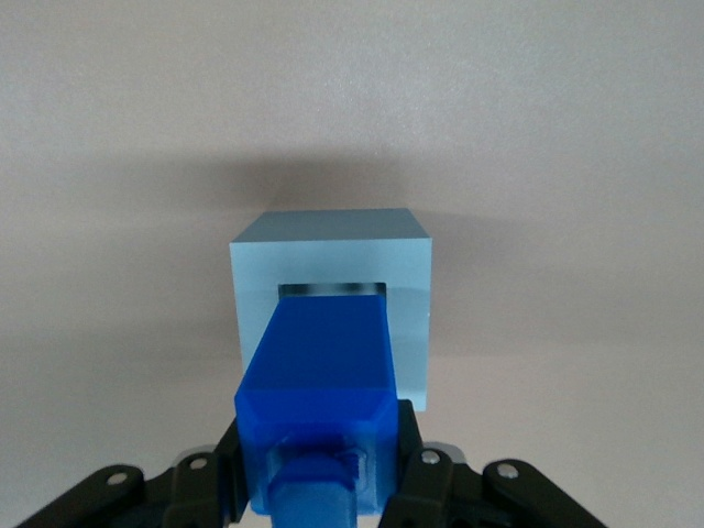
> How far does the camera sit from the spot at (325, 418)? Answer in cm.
Looks like 11.6 cm.
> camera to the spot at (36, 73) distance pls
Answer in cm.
I'd estimate 23.8 cm.
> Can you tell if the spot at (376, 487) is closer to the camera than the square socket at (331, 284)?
yes
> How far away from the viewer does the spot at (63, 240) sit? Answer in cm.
The camera is 26.6 cm from the spot at (63, 240).
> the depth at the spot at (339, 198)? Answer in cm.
Roughly 26.2 cm from the viewpoint.
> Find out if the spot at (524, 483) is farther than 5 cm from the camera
yes
